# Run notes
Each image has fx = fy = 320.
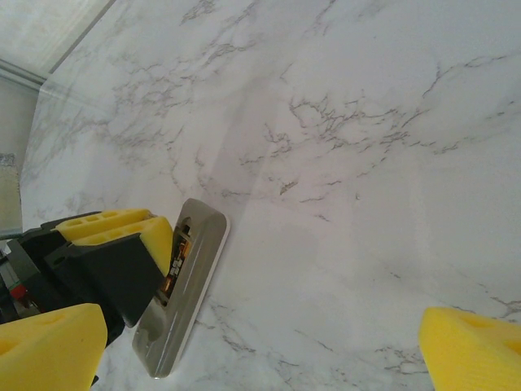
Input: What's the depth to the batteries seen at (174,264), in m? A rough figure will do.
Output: 0.23m
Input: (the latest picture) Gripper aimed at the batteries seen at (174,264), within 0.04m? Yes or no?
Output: no
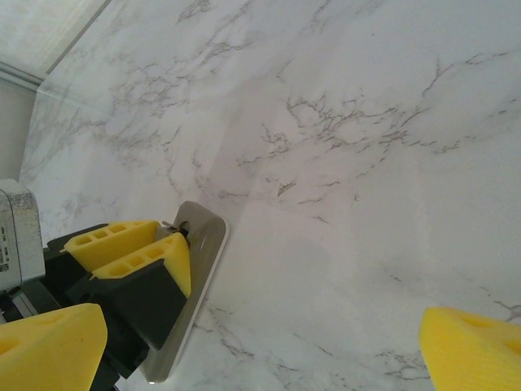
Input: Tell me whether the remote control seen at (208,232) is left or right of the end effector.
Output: left
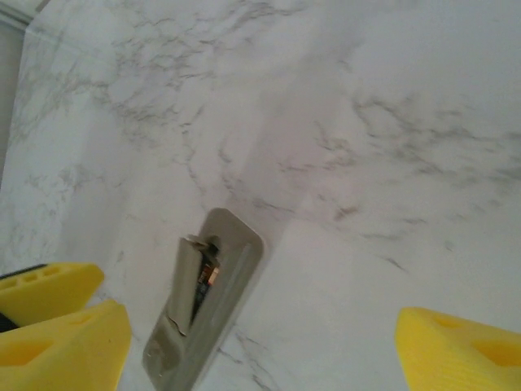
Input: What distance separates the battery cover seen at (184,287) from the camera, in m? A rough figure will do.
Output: 0.20m
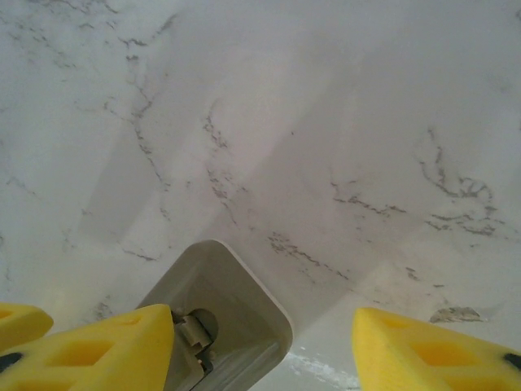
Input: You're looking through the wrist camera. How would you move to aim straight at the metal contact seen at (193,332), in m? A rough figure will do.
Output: 0.02m left and 0.01m down
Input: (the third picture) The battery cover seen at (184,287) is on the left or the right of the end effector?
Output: left
